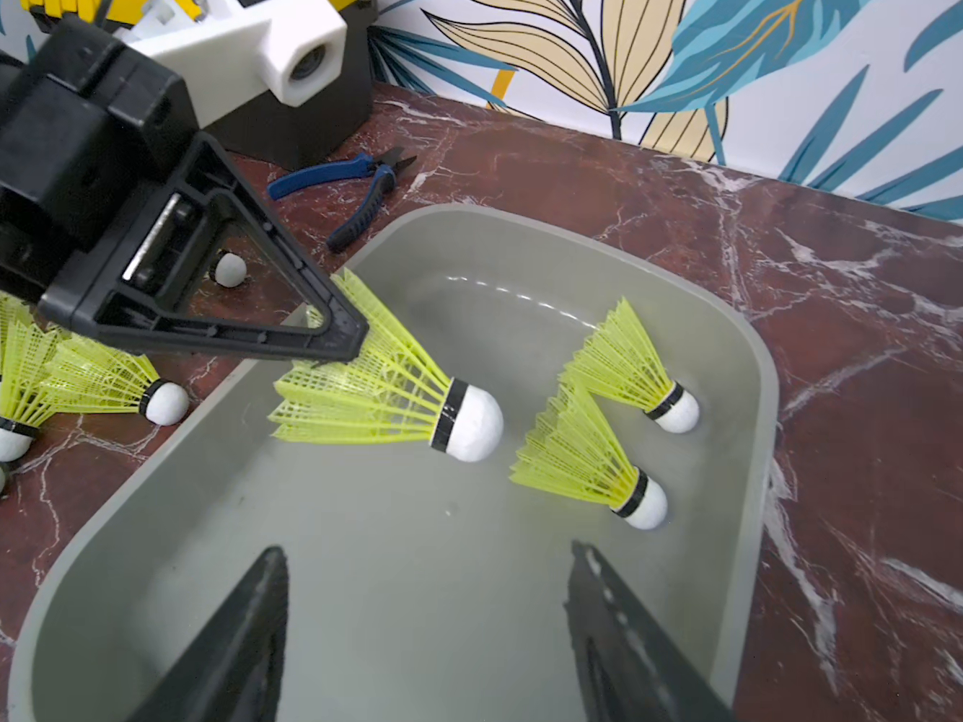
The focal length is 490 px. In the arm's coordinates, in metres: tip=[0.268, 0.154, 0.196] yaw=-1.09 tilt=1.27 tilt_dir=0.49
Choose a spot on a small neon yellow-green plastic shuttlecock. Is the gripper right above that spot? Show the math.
Small neon yellow-green plastic shuttlecock: at (574, 462)
Where the gripper would land: (440, 720)
Gap right in the image ≈ 0.071 m
Gap up in the image ≈ 0.093 m
Image right, in the arm's axes = (cos(yaw), sin(yaw)) = (cos(-1.09), sin(-1.09)) = (0.462, -0.887)
Image up, in the arm's axes = (-sin(yaw), cos(yaw)) = (0.887, 0.462)
Move = gap right × image right + gap up × image up = 0.071 × (0.462, -0.887) + 0.093 × (0.887, 0.462) = (0.115, -0.020) m
Goal = tip + move = (0.268, 0.154) + (0.115, -0.020) = (0.383, 0.134) m
Length of the move = √(0.115² + (-0.020)²) = 0.117 m
Lined up (within 0.02 m)? 0.117 ≥ 0.02, so no
